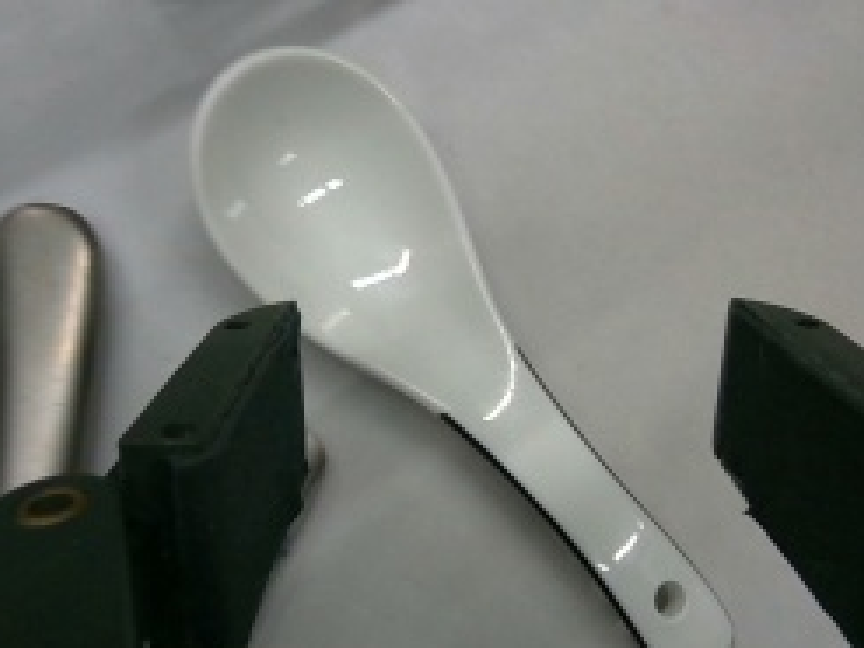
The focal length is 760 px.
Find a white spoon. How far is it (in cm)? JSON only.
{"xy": [334, 225], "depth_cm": 14.1}
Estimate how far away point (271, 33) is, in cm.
15.3
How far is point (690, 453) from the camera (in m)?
0.150
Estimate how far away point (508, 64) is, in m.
0.163
